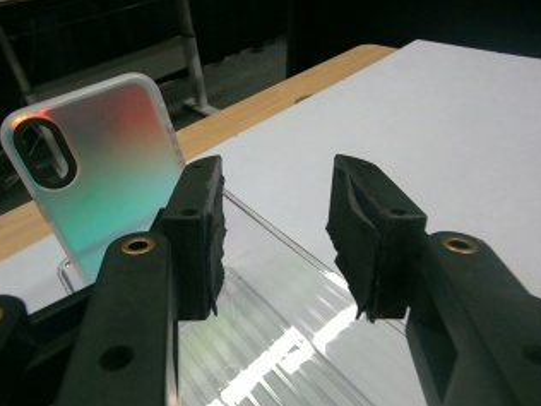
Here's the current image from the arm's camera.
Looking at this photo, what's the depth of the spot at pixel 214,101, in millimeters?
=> About 1988mm.
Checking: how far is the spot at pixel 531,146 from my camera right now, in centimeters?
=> About 36.5cm.
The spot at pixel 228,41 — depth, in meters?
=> About 2.371m.
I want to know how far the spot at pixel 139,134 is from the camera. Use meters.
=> About 0.181m.
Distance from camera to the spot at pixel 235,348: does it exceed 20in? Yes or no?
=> No.
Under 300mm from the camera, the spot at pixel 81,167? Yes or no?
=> Yes.
